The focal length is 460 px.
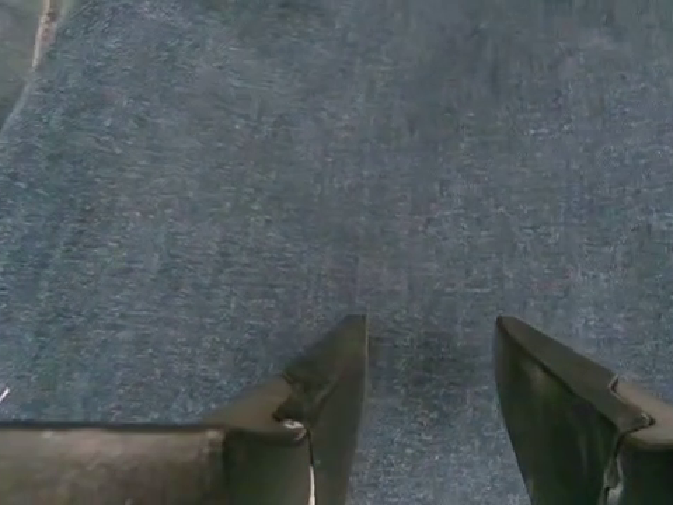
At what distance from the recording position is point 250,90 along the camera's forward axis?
15.4 centimetres

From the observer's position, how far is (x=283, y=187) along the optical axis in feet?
0.470

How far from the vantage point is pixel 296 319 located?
0.131 meters

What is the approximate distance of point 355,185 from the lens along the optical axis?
0.143 m

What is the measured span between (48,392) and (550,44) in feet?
0.625

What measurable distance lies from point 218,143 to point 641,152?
5.40 inches

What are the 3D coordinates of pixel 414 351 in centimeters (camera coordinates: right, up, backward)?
(2.2, -2.8, -12.6)

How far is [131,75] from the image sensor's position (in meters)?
0.156

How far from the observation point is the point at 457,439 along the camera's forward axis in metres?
0.119

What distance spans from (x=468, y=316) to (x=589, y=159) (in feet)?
0.218

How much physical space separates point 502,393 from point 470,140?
0.085 metres

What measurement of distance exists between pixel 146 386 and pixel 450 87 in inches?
5.17

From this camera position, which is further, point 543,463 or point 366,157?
point 366,157

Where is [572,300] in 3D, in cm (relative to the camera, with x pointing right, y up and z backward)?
(6.9, -1.4, -12.7)

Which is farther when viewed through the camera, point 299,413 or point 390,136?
point 390,136

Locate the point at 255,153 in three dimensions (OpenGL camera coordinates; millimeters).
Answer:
(-25, 31, -147)

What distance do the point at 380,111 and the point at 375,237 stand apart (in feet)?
0.145

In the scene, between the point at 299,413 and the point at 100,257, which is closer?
the point at 299,413

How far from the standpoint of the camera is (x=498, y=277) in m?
0.131

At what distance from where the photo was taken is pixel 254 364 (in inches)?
5.01

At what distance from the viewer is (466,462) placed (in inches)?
4.59
